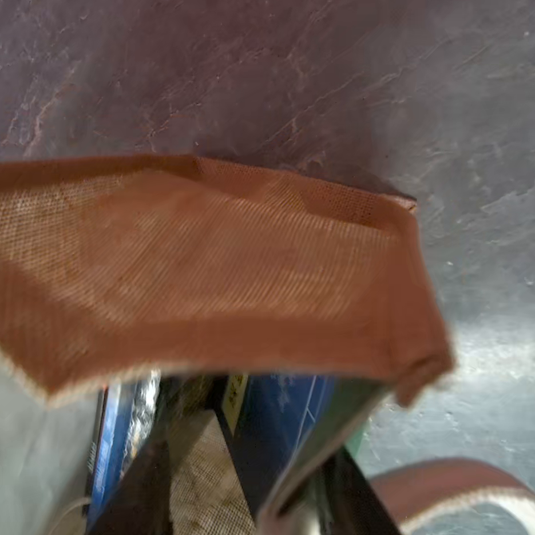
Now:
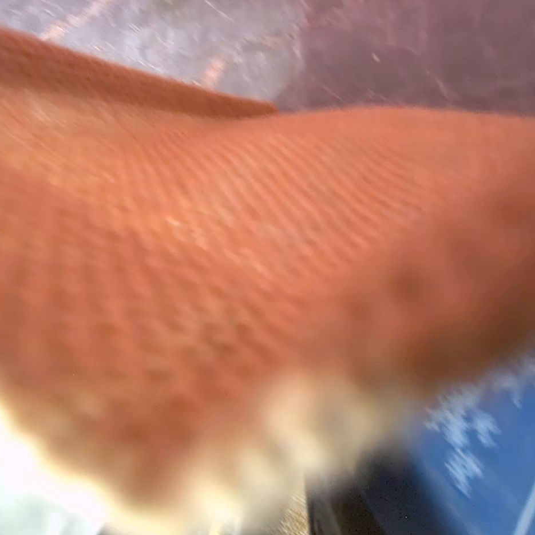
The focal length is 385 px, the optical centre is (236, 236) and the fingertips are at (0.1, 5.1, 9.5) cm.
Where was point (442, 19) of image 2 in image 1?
[223, 112]
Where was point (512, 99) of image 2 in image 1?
[272, 149]
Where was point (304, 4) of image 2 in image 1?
[149, 121]
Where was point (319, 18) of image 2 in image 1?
[159, 127]
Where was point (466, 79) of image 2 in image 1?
[247, 144]
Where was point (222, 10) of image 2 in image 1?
[105, 134]
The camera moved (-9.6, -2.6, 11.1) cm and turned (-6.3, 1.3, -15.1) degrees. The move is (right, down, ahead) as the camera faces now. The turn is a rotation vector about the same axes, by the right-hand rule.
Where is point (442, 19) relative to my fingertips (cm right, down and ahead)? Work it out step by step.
In image 1: (223, 112)
Lens distortion: small
Without the rotation = (223, 112) rotated by (6.3, -1.3, 15.1) degrees = (253, 64)
Disparity in x = 253 - 442 = -189 px
Pixels from centre = 253 - 236 = 17 px
Depth = (focal length * move right - pixels from centre * move ahead) / disparity = (385 * (-9.6) - 17 * 11.1) / (-189) = (-3696 - 188.7) / (-189) = -3884.7 / (-189) = 20.6 cm
Right of the camera ~ 11.1 cm
Down from the camera ~ -10.8 cm
From the fingertips = (right, down, depth) - fingertips = (11.1, -10.8, 20.6) - (0.1, 5.1, 9.5) = (11.0, -15.9, 11.1) cm
Would closing now pinch that exact spot? no
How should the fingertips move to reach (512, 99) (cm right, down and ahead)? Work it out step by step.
In image 1: (272, 149)
Lens distortion: small
Without the rotation = (272, 149) rotated by (6.3, -1.3, 15.1) degrees = (292, 116)
Disparity in x = 292 - 512 = -220 px
Pixels from centre = 292 - 236 = 56 px
Depth = (focal length * move right - pixels from centre * move ahead) / disparity = (385 * (-9.6) - 56 * 11.1) / (-220) = (-3696 - 621.6) / (-220) = -4317.6 / (-220) = 19.6 cm
Right of the camera ~ 14.1 cm
Down from the camera ~ -6.5 cm
From the fingertips = (right, down, depth) - fingertips = (14.1, -6.5, 19.6) - (0.1, 5.1, 9.5) = (14.0, -11.6, 10.1) cm
Would closing now pinch that exact spot? no
